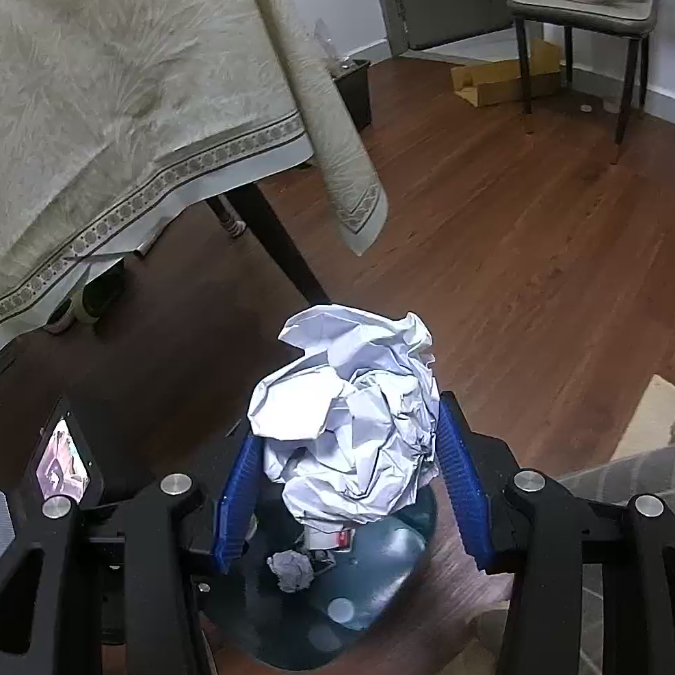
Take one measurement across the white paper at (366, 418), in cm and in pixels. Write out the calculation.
True size ≈ 4.8 cm
Opposite edges: (249, 418), (436, 418)
Apparent size = 436 - 249 = 187 px
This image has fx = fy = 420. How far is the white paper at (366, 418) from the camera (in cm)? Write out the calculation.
Depth = focal length * true size / apparent size = 420 * 4.8 / 187 = 10.8 cm
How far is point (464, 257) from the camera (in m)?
0.878
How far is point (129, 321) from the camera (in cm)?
97.9
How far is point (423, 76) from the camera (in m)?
1.680
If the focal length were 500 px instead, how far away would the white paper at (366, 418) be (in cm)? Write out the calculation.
Depth = focal length * true size / apparent size = 500 * 4.8 / 187 = 12.8 cm
